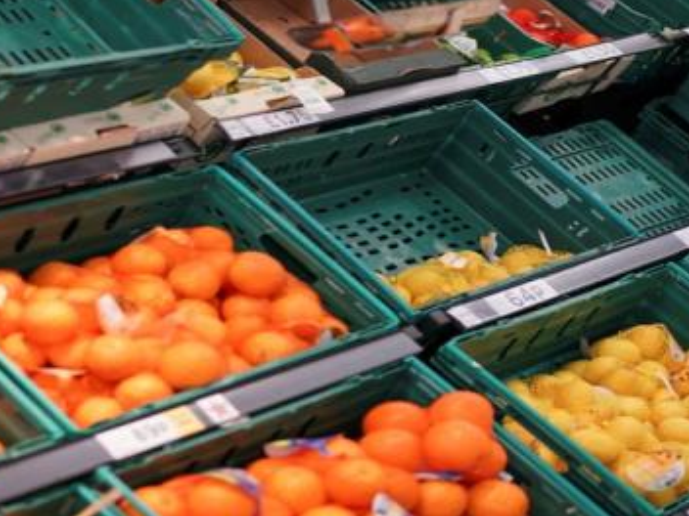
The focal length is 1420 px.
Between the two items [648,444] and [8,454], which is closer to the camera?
[8,454]

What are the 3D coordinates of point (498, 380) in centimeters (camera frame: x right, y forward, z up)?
(32, 304, -26)

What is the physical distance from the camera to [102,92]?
263 centimetres

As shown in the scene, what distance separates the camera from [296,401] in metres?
2.53

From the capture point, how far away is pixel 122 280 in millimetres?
2748

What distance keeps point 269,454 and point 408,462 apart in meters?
0.25

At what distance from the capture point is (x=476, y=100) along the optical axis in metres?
3.61

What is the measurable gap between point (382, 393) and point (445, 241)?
87cm

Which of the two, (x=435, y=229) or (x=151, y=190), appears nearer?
(x=151, y=190)

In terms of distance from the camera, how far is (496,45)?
4.17m

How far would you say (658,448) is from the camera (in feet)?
9.72

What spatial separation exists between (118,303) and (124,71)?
426mm

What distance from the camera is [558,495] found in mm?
2691

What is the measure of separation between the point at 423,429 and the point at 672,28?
2300mm

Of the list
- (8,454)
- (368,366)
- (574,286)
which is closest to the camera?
(8,454)

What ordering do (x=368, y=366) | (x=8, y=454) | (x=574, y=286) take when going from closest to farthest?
(x=8, y=454) < (x=368, y=366) < (x=574, y=286)

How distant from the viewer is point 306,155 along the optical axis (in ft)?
10.7

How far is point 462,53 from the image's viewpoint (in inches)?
151

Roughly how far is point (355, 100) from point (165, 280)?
748mm

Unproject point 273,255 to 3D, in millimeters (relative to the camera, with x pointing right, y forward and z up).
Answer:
(-151, 2990, 6)

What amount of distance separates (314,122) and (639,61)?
1.41 m

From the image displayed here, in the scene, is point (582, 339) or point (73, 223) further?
point (582, 339)

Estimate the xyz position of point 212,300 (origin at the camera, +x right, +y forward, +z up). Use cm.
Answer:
(-26, 281, -8)
